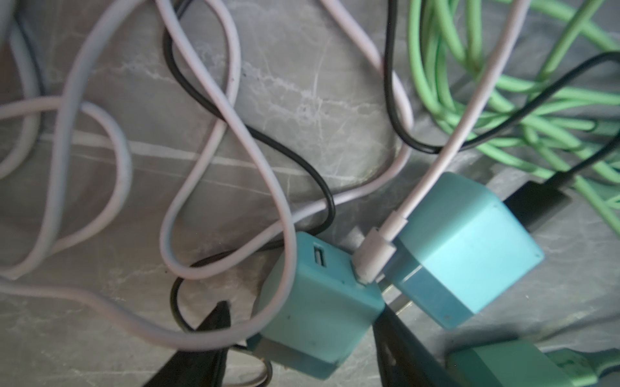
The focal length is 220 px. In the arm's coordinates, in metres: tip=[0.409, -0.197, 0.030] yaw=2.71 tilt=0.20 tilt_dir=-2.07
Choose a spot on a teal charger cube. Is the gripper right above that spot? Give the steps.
Teal charger cube: pixel (322, 294)
Where the gripper would land: (300, 314)
Offset right in the image ≈ 0.008 m
Offset up in the image ≈ 0.021 m
Image right, in the arm's axes = (cos(yaw), sin(yaw)) = (cos(2.71), sin(2.71)) = (-0.908, 0.418)
Image up, in the arm's axes = (-sin(yaw), cos(yaw)) = (-0.418, -0.908)
Move = offset right × image right + offset up × image up = 0.008 × (-0.908, 0.418) + 0.021 × (-0.418, -0.908) = (-0.016, -0.016) m
Goal = tip + move = (0.409, -0.197) + (-0.016, -0.016) = (0.393, -0.213) m
Distance to move = √((-0.016)² + (-0.016)²) = 0.023 m
Lined up (within 0.02 m)? 0.023 ≥ 0.02, so no
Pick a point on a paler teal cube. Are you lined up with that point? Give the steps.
Paler teal cube: pixel (470, 247)
Where the gripper would land: (300, 314)
Offset right in the image ≈ 0.058 m
Offset up in the image ≈ 0.036 m
Image right, in the arm's axes = (cos(yaw), sin(yaw)) = (cos(2.71), sin(2.71)) = (-0.908, 0.418)
Image up, in the arm's axes = (-sin(yaw), cos(yaw)) = (-0.418, -0.908)
Move = offset right × image right + offset up × image up = 0.058 × (-0.908, 0.418) + 0.036 × (-0.418, -0.908) = (-0.068, -0.008) m
Goal = tip + move = (0.409, -0.197) + (-0.068, -0.008) = (0.341, -0.205) m
Distance to move = √((-0.068)² + (-0.008)²) = 0.068 m
Lined up (within 0.02 m)? 0.068 ≥ 0.02, so no
